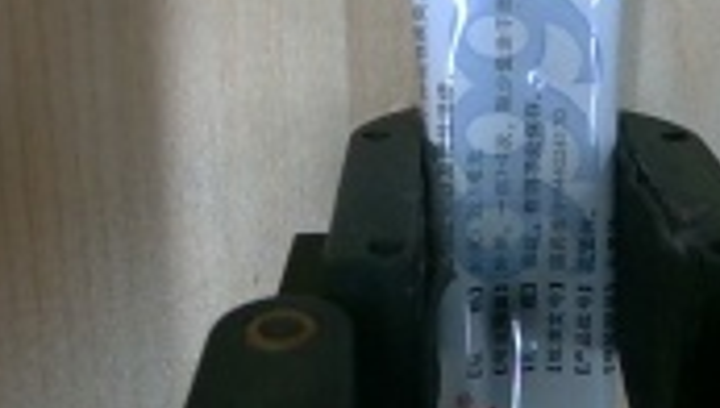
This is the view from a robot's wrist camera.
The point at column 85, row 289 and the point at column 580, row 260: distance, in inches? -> 2.6 inches.
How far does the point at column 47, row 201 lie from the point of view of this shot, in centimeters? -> 12.0 centimeters.
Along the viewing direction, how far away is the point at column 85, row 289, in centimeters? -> 12.2 centimeters.
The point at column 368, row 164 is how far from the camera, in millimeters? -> 83 millimeters.
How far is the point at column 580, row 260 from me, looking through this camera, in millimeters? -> 89 millimeters.
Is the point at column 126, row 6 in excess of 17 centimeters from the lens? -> Nope.
